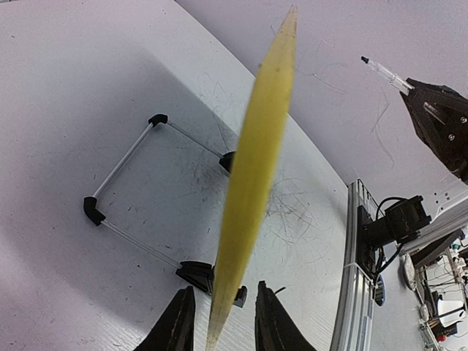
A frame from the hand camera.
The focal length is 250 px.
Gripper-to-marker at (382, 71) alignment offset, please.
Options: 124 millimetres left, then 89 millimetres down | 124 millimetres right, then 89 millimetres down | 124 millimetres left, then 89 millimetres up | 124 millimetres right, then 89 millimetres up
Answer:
124 millimetres right, then 89 millimetres up
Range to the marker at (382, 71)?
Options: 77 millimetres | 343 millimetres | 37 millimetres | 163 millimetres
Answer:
163 millimetres
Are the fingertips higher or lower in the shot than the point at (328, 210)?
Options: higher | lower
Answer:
lower
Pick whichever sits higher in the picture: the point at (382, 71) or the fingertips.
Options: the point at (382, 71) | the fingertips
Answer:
the point at (382, 71)
